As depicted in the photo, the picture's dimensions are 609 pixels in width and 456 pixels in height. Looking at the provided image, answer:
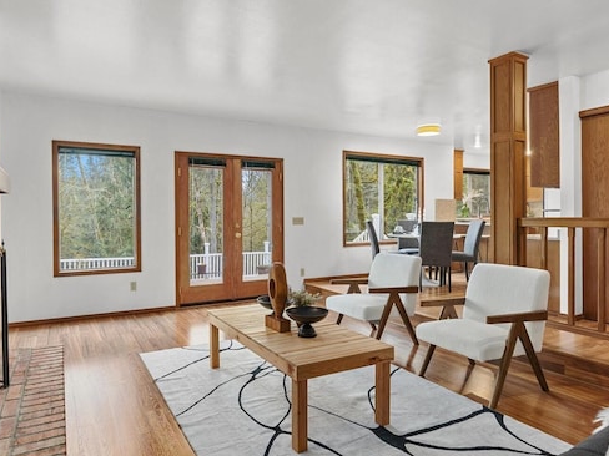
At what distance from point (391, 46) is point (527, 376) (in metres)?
2.68

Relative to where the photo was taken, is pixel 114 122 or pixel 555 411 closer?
pixel 555 411

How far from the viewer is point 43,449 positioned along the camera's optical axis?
6.58 ft

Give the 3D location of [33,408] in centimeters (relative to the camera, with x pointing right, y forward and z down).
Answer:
(-161, 241, 107)

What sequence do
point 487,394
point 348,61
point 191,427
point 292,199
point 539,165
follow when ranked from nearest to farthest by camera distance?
point 191,427 < point 487,394 < point 348,61 < point 539,165 < point 292,199

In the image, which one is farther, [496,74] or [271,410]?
[496,74]

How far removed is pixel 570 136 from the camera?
14.3 feet

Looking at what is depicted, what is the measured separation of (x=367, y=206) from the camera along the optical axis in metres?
7.24

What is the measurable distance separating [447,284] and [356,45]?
374 centimetres

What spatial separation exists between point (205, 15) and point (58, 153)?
9.25 feet

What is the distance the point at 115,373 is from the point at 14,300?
6.81 ft

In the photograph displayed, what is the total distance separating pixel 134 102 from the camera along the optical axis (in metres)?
4.74

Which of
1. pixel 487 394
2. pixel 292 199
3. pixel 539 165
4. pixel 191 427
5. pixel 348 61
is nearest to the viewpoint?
pixel 191 427

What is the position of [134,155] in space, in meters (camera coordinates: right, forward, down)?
(-2.08, 5.00, -0.89)

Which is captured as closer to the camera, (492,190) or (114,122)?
(492,190)

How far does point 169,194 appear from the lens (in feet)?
17.1

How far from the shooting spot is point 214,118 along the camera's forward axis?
5.56 m

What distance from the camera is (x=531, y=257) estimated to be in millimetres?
4528

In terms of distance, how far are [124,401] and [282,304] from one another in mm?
1200

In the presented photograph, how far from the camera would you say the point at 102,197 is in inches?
191

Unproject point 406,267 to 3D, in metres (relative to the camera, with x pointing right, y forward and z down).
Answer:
(0.88, 3.83, 0.34)

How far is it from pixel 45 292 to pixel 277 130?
12.0 ft

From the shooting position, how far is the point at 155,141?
512 cm
